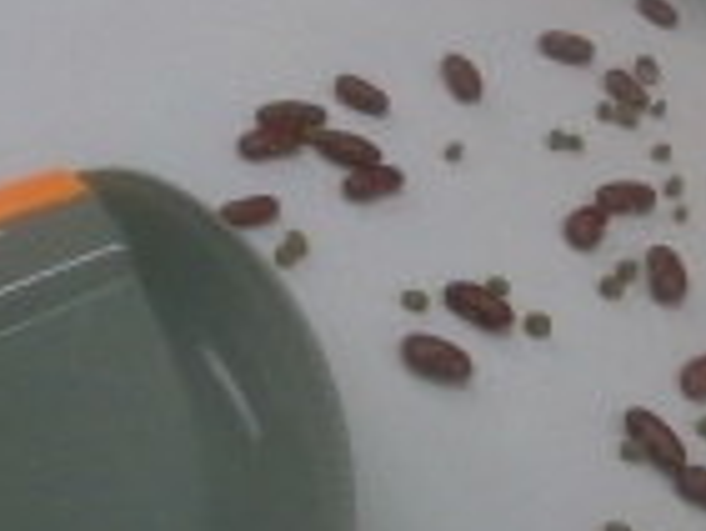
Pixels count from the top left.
Depth to the spot at pixel x=678, y=463, please.
Approximately 21.2 centimetres.
Depth to the spot at pixel x=167, y=373, please.
Approximately 20.9 centimetres.
Depth to the spot at pixel x=227, y=428, please.
Approximately 19.6 centimetres.
Depth to the spot at pixel x=252, y=368, please.
Approximately 19.4 centimetres.
